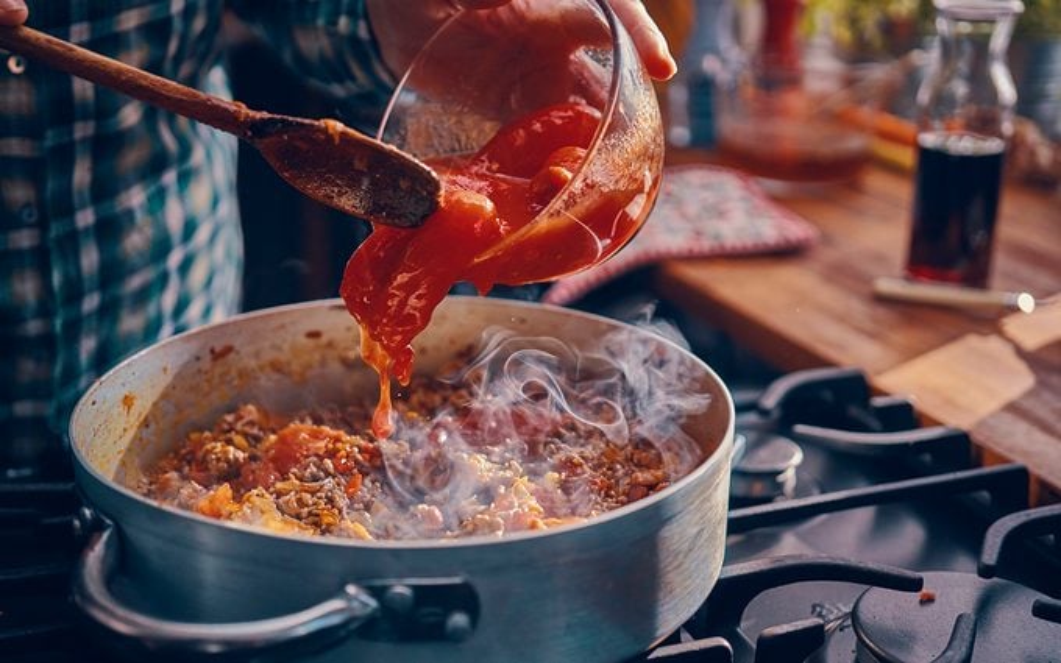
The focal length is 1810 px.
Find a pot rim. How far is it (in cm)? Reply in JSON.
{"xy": [409, 543], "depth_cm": 69.4}
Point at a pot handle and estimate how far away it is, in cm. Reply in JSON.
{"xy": [287, 629], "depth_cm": 67.4}
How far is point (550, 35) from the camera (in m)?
0.870
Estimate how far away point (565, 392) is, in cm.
95.1
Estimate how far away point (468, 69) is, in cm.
90.3
